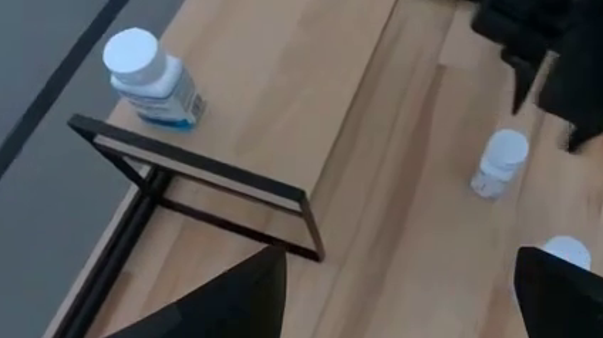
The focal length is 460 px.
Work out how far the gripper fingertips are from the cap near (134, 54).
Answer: 298mm
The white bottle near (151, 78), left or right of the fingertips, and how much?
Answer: 168mm to the left
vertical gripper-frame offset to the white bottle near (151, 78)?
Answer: 19mm up
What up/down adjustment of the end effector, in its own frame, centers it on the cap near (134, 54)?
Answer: 36mm up
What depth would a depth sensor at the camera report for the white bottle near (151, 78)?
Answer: 333mm
